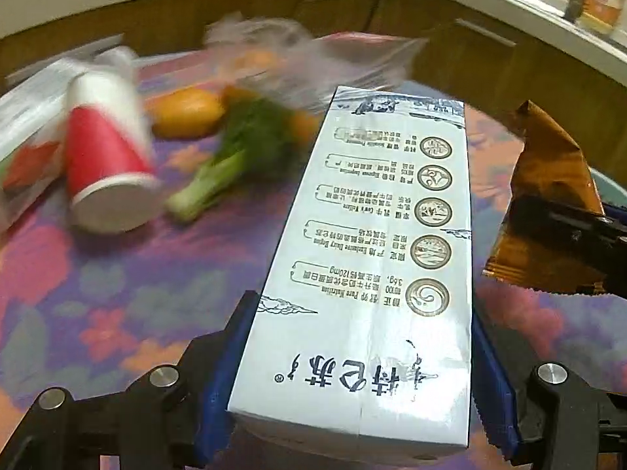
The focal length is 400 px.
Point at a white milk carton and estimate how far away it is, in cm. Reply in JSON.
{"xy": [381, 249], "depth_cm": 10.6}
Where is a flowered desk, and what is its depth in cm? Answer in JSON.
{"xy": [34, 321], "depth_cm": 14.9}
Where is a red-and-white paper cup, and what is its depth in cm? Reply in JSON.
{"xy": [109, 157], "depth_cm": 17.7}
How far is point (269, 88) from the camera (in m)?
0.200
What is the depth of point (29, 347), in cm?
13.8
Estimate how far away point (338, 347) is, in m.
0.087
